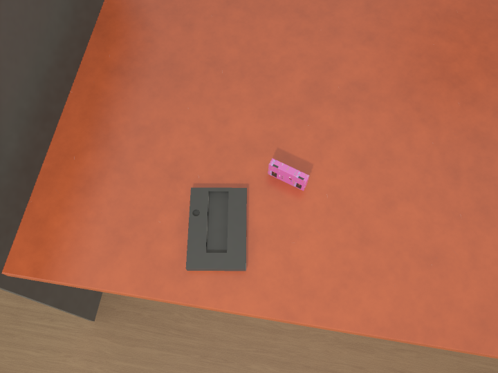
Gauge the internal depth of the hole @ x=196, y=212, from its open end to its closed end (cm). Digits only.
0.7
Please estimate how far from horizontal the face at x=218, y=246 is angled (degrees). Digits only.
0
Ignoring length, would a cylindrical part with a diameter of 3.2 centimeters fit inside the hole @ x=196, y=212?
no
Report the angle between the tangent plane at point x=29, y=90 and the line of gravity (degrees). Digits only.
0
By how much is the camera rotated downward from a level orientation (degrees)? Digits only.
67
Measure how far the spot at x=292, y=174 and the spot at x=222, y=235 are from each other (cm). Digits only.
19.1
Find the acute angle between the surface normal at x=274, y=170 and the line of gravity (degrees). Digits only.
89
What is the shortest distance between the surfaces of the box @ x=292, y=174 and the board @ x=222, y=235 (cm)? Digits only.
6.0
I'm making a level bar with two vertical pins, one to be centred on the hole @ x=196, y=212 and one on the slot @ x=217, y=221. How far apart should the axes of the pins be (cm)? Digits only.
4.8
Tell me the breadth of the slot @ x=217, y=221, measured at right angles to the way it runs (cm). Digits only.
4.2
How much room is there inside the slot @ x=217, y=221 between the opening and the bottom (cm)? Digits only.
1.1
